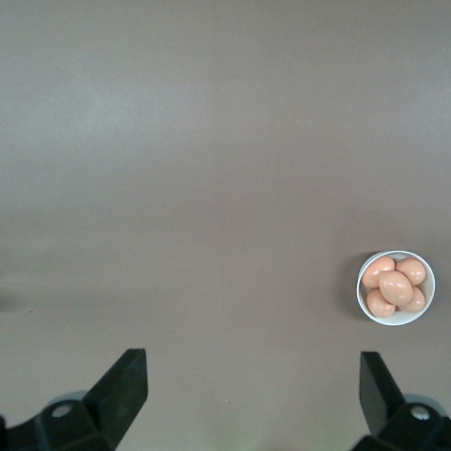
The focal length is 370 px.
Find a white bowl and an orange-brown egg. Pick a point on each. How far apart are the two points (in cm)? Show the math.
White bowl: at (400, 318), depth ≈ 56.1 cm
Orange-brown egg: at (379, 305), depth ≈ 54.4 cm
Offset across the image ≈ 4.5 cm
Depth offset = 56.1 − 54.4 = 1.7 cm
Distance = √(offset across the image² + depth offset²) = √(4.5² + 1.7²) = 4.8 cm
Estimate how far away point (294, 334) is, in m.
0.607
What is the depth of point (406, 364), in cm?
61.7
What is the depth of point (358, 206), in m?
0.567
